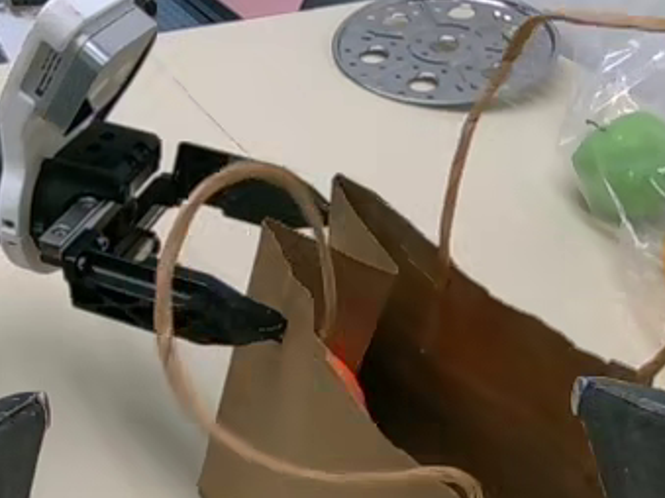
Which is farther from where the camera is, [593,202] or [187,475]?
[593,202]

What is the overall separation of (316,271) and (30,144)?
11.1cm

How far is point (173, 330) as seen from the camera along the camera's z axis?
0.264m

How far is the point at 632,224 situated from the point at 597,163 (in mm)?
49

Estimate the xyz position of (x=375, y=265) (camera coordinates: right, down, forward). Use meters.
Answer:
(0.015, 0.007, 0.291)

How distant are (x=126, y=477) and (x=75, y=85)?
0.633 ft

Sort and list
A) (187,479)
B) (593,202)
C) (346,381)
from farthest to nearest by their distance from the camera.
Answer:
1. (593,202)
2. (187,479)
3. (346,381)

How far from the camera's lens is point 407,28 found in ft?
2.638

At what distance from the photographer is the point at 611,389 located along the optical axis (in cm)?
9.9

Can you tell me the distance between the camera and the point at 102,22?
0.811 feet

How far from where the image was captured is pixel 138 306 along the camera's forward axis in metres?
0.269

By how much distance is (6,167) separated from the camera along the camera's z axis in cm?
27.2

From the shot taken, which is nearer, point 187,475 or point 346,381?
point 346,381

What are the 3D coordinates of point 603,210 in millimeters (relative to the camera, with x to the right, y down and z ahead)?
(190, -25, 574)

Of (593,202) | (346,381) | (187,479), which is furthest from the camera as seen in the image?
(593,202)

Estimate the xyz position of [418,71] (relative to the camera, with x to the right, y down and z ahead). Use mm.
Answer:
(78, -162, 746)

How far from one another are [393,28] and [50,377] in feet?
1.790

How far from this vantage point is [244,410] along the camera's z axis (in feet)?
0.991

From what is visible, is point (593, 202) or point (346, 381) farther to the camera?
point (593, 202)

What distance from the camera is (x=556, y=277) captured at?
21.03 inches

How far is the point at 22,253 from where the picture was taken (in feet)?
0.933

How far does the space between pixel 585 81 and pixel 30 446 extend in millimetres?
604

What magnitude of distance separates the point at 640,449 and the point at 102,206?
228mm
